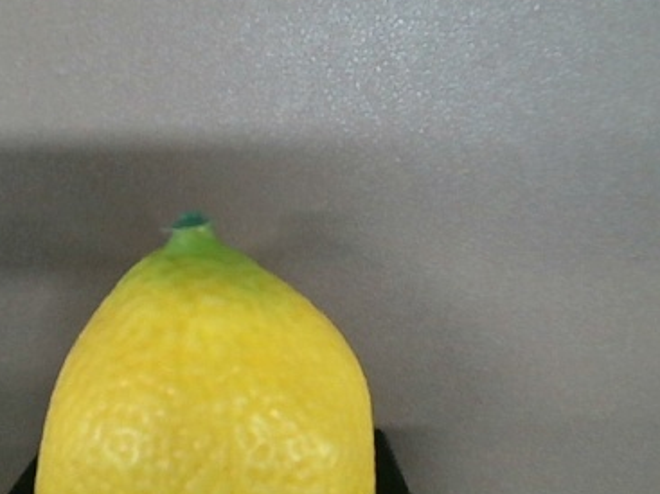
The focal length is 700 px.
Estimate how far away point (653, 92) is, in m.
0.147
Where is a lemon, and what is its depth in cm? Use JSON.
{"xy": [205, 480], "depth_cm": 10.4}
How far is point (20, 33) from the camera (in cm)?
14.4
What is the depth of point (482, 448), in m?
0.158
